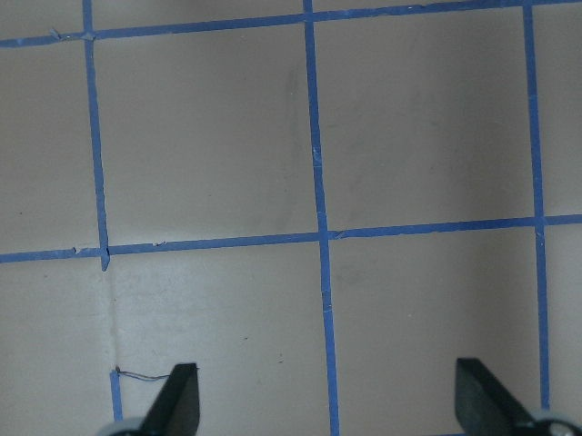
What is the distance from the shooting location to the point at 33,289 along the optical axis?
1.561 ft

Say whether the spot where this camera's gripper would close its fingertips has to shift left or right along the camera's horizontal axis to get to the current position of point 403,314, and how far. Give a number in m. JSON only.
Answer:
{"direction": "right", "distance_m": 0.109}

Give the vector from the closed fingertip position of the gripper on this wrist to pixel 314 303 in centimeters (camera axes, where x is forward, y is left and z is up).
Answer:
(31.1, -0.9, -3.9)

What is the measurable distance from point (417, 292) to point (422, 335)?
0.163 ft

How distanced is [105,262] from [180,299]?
0.309 feet

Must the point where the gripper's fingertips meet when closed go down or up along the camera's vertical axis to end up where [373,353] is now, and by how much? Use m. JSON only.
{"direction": "down", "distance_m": 0.096}

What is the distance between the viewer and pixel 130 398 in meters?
0.480

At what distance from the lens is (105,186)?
46.9 centimetres

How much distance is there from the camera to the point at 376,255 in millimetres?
467

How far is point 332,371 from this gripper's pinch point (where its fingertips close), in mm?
337

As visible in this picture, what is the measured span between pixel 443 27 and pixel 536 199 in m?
0.213

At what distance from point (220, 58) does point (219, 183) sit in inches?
5.36

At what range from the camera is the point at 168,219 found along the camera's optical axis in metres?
0.469

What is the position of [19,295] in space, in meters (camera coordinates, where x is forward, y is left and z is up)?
(0.476, 0.315, -0.092)

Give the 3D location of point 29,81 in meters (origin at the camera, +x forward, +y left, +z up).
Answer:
(0.464, 0.296, 0.149)

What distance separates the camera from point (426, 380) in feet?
1.550

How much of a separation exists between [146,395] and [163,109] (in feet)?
1.065

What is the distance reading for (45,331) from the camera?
1.567 feet

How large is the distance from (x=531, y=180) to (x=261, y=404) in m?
0.392

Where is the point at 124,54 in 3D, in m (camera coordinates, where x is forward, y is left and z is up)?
(0.461, 0.189, 0.176)

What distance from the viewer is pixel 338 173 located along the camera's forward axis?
46.4 cm

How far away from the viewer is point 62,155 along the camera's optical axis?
0.468 m
